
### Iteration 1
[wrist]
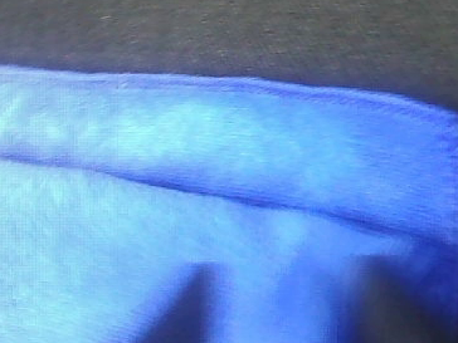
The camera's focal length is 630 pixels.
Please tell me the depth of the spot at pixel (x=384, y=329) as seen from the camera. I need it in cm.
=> 10.4 centimetres
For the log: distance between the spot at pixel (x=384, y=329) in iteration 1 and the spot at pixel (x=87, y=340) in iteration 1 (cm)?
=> 11.4 centimetres

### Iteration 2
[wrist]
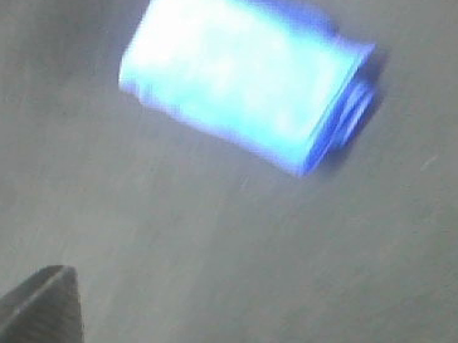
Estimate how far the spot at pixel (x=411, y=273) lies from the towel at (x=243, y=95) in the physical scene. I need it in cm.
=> 18.2 centimetres
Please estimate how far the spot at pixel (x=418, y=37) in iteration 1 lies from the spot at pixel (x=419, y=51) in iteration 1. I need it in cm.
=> 0.4 centimetres
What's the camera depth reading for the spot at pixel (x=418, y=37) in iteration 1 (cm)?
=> 17.2 centimetres

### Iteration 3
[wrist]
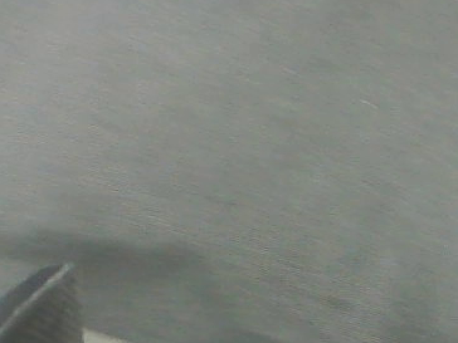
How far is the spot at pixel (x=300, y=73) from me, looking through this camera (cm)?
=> 36.9 centimetres
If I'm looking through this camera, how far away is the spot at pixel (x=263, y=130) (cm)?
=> 35.4 centimetres
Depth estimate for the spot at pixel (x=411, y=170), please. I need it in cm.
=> 33.6 centimetres
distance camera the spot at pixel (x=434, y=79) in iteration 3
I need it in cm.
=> 35.4 centimetres
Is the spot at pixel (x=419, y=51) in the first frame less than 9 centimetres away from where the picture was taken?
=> No
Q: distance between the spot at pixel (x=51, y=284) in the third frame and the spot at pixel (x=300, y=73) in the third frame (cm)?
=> 28.0 centimetres
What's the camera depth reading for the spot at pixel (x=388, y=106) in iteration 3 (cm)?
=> 35.3 centimetres
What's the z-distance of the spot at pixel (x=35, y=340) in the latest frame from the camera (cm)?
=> 10.3 centimetres
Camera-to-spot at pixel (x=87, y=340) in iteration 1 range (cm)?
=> 19.3 centimetres
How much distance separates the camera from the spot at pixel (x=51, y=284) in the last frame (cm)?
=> 10.9 centimetres
